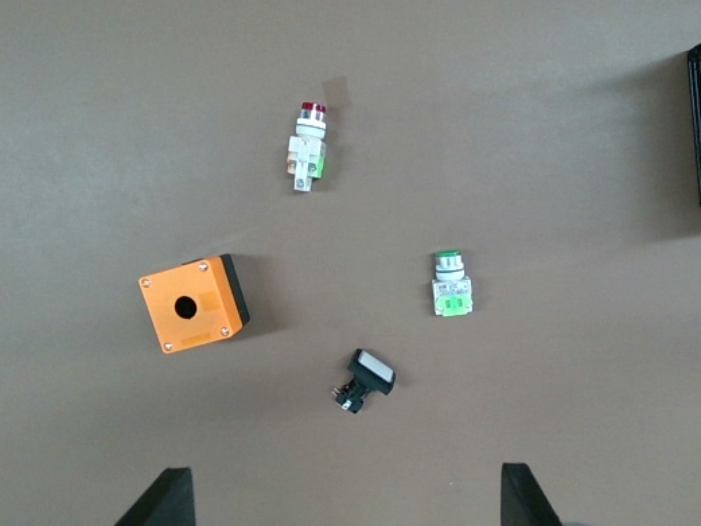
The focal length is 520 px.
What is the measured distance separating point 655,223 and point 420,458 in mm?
351

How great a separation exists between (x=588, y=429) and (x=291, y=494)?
0.338 metres

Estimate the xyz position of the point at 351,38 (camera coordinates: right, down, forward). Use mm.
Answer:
(2, -220, 517)

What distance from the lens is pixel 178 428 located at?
23.00 inches

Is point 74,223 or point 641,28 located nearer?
point 641,28

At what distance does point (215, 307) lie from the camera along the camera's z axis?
49.8 cm

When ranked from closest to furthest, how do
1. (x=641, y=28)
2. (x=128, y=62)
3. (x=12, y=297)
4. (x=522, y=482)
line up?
(x=522, y=482) → (x=641, y=28) → (x=128, y=62) → (x=12, y=297)

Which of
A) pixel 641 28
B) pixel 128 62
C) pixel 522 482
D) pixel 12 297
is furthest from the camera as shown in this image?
pixel 12 297

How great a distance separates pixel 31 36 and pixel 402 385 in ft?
1.693

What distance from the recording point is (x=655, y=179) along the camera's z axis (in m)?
0.508

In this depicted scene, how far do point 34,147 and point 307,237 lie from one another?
0.296 m

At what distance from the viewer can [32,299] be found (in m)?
0.579

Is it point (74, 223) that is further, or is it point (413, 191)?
point (74, 223)

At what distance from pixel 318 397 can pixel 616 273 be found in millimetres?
342

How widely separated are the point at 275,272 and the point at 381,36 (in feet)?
0.847

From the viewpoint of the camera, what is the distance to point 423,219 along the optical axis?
1.748ft

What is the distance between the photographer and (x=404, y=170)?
0.528m

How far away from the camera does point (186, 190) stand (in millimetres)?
550

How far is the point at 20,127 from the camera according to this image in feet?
1.825

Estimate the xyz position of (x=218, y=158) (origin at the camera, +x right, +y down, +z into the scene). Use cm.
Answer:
(-13.3, -10.6, 54.3)

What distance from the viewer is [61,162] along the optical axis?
557mm

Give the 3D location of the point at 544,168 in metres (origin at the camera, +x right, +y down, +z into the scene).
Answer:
(0.195, -0.095, 0.516)

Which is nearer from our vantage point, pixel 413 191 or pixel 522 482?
pixel 522 482
